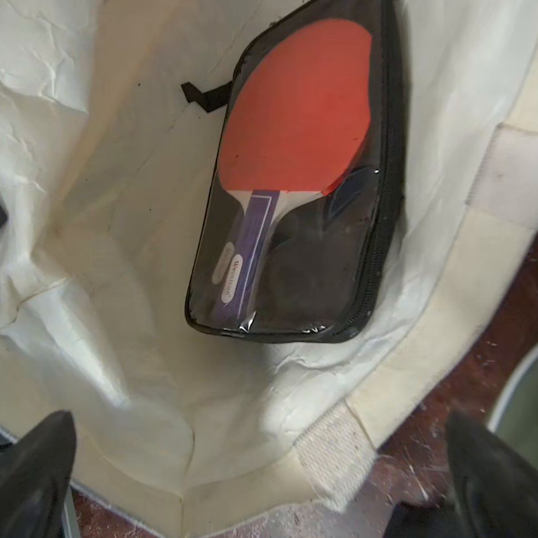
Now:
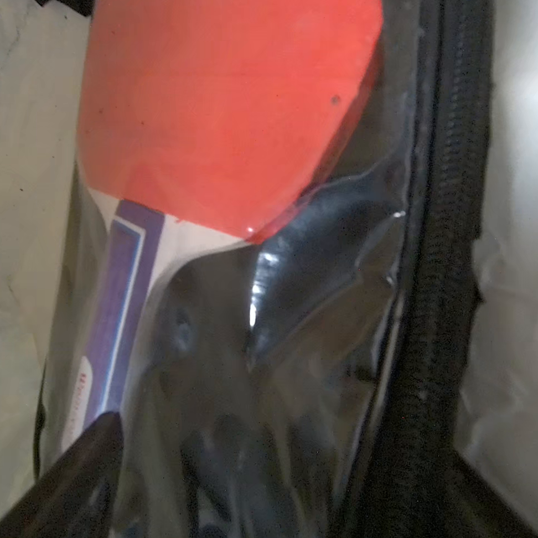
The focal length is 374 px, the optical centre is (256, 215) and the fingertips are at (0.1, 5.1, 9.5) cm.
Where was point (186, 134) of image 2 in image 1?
[289, 158]
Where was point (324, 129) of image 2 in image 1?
[352, 150]
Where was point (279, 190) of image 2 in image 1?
[335, 173]
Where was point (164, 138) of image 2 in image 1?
[278, 161]
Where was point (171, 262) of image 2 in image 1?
[285, 207]
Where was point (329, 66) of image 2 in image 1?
[350, 128]
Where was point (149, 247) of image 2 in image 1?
[273, 203]
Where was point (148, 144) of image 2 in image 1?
[269, 165]
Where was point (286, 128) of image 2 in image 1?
[335, 151]
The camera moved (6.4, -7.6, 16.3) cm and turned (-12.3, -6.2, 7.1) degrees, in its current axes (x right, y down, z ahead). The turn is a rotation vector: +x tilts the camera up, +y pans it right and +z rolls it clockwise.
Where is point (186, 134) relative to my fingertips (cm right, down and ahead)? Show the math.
Same point in image 1: (289, 158)
Lens distortion: small
Without the rotation = (289, 158) rotated by (12.3, 6.2, -7.1) degrees = (321, 64)
Disparity in x = 321 - 186 = 135 px
Pixels from centre = 321 - 256 = 65 px
Depth = (focal length × move right - pixels from centre × move ahead) / disparity = (374 × 6.4 - 65 × 16.3) / 135 = (2393.6 - 1059.5) / 135 = 1334.1 / 135 = 9.9 cm
Right of the camera = (x - centre x) × depth / focal length = (186 - 256) × 9.9 / 374 = -1.9 cm
Down from the camera = (y - centre y) × depth / focal length = (134 - 215) × 9.9 / 374 = -2.1 cm
Offset = (right, down, depth) - fingertips = (-1.9, -2.1, 9.9) - (0.1, 5.1, 9.5) = (-2.0, -7.2, 0.4) cm
Is that point where the fingertips would close? no
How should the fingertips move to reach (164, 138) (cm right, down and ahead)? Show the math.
Same point in image 1: (278, 161)
Lens distortion: small
Without the rotation = (278, 161) rotated by (12.3, 6.2, -7.1) degrees = (309, 69)
Disparity in x = 309 - 164 = 145 px
Pixels from centre = 309 - 256 = 53 px
Depth = (focal length × move right - pixels from centre × move ahead) / disparity = (374 × 6.4 - 53 × 16.3) / 145 = (2393.6 - 863.9) / 145 = 1529.7 / 145 = 10.5 cm
Right of the camera ≈ -2.6 cm
Down from the camera ≈ -2.0 cm
Offset = (right, down, depth) - fingertips = (-2.6, -2.0, 10.5) - (0.1, 5.1, 9.5) = (-2.7, -7.1, 1.0) cm
Is that point where the fingertips would close? no
